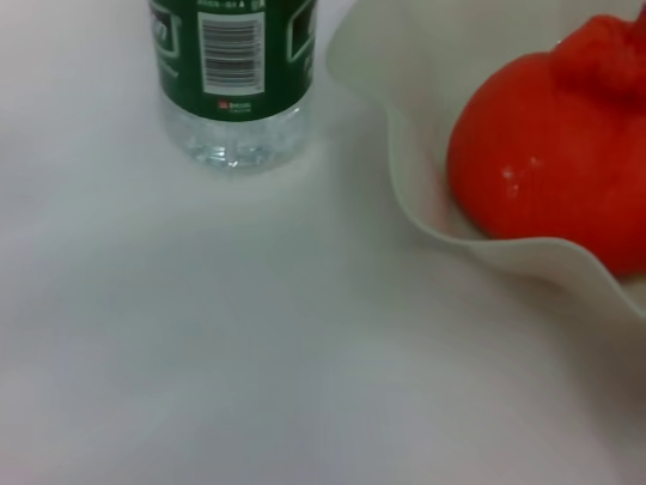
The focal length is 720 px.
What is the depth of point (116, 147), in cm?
29.5
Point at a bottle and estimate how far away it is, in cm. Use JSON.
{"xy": [232, 12], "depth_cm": 22.9}
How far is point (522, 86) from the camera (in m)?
0.237
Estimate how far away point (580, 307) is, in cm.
24.6
